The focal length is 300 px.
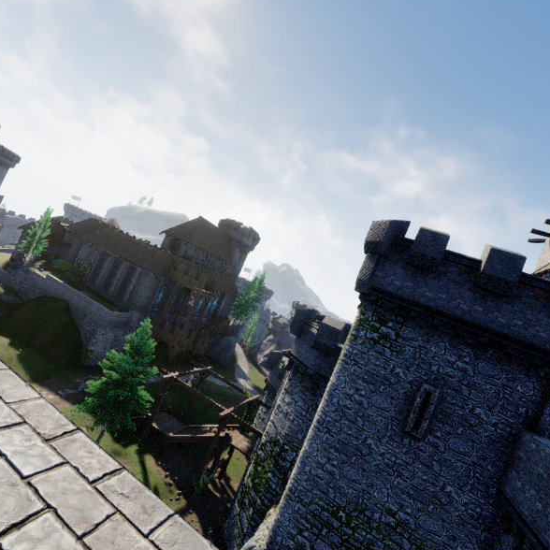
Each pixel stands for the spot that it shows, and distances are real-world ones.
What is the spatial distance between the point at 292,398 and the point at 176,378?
1103 cm

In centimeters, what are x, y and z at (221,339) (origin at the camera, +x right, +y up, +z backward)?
(-1085, -1294, -6015)

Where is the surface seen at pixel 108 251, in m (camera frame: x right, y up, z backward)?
(-24.50, 3.48, -43.79)

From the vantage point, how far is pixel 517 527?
1073cm

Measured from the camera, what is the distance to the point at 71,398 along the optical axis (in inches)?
1126

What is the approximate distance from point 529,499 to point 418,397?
454 cm

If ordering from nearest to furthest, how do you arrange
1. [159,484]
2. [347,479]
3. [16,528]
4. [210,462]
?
1. [16,528]
2. [347,479]
3. [159,484]
4. [210,462]

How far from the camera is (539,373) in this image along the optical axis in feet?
42.0

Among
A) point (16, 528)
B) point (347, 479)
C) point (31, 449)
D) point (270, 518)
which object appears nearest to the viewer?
point (16, 528)

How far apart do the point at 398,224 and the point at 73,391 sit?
33.1m

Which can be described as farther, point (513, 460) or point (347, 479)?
point (347, 479)

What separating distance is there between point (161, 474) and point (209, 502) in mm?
4443

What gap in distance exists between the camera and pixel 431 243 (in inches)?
556

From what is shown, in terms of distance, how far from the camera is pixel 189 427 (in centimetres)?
2921

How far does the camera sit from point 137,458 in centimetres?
2439

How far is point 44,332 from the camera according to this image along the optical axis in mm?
35494

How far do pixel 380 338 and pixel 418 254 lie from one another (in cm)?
445

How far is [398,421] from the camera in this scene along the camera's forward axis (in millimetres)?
14090

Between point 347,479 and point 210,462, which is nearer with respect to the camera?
point 347,479

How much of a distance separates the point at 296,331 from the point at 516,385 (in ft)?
41.4

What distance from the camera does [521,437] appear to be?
1225cm

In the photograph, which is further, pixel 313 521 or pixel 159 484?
pixel 159 484

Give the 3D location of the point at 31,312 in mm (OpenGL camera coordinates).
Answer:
(-31206, -4884, -37937)
